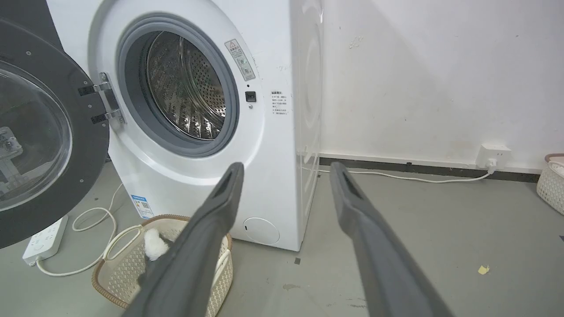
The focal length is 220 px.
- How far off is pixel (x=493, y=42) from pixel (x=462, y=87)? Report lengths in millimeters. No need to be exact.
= 158
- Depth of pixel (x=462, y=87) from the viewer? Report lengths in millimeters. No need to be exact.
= 762
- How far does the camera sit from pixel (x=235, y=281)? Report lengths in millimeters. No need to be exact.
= 596
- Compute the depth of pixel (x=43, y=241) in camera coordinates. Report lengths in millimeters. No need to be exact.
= 730
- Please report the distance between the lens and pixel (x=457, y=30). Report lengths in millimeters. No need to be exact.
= 688
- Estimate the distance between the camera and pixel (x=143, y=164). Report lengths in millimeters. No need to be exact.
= 639
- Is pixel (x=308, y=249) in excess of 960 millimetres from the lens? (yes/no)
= No.
